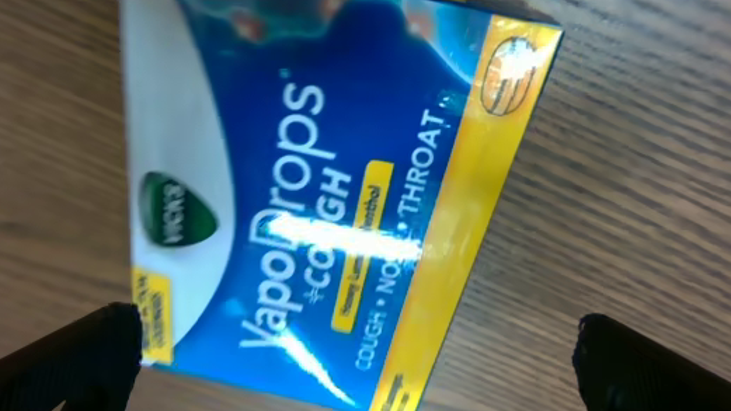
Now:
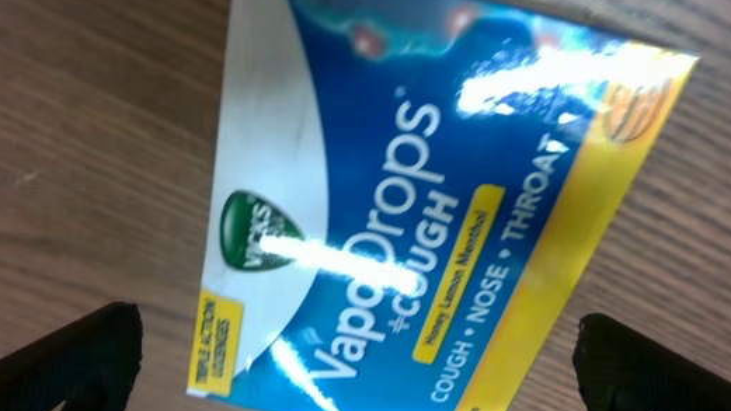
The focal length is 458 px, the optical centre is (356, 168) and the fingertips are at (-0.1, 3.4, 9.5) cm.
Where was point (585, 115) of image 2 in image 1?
[461, 90]
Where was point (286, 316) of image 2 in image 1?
[211, 288]
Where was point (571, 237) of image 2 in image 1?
[464, 209]
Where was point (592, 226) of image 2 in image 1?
[483, 198]
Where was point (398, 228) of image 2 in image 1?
[299, 204]
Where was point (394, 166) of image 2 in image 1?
[288, 144]
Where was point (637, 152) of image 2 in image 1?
[517, 124]
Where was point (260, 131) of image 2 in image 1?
[163, 115]
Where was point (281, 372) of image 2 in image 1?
[214, 341]
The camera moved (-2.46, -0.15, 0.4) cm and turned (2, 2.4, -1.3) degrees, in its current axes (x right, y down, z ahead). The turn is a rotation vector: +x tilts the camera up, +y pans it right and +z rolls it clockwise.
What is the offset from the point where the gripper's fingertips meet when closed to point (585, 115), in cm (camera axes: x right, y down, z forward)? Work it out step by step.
In image 1: (461, 90)
Lens distortion: small
With the camera's turn undone = (461, 90) rotated by (-2, -2.4, 1.3) degrees = (442, 109)
Shift in x = 442 - 585 = -143 px
Pixels from centre = 442 - 356 = 86 px
Depth = (focal length * move right - pixels from centre * move ahead) / shift = (458 * (-2.46) - 86 * 0.4) / (-143) = (-1126.68 - 34.4) / (-143) = -1161.08 / (-143) = 8.1 cm
Right of the camera = (x - centre x) * depth / focal length = (585 - 356) * 8.1 / 458 = 4.0 cm
Down from the camera = (y - centre y) * depth / focal length = (115 - 168) * 8.1 / 458 = -0.9 cm
Offset = (right, down, depth) - fingertips = (4.0, -0.9, 8.1) - (-0.1, 3.4, 9.5) = (4.1, -4.3, -1.4) cm
If I closed now, would that point be between the fingertips? no
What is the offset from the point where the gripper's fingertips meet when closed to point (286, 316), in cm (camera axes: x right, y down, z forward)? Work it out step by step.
In image 1: (211, 288)
Lens distortion: small
With the camera's turn undone = (211, 288) rotated by (-2, -2.4, 1.3) degrees = (185, 303)
Shift in x = 185 - 286 = -101 px
Pixels from centre = 185 - 356 = -171 px
Depth = (focal length * move right - pixels from centre * move ahead) / shift = (458 * (-2.46) - (-171) * 0.4) / (-101) = (-1126.68 - (-68.4)) / (-101) = -1058.28 / (-101) = 10.5 cm
Right of the camera = (x - centre x) * depth / focal length = (286 - 356) * 10.5 / 458 = -1.6 cm
Down from the camera = (y - centre y) * depth / focal length = (316 - 168) * 10.5 / 458 = 3.4 cm
Offset = (right, down, depth) - fingertips = (-1.6, 3.4, 10.5) - (-0.1, 3.4, 9.5) = (-1.5, 0.0, 1.0) cm
If I closed now, would that point be between the fingertips? maybe
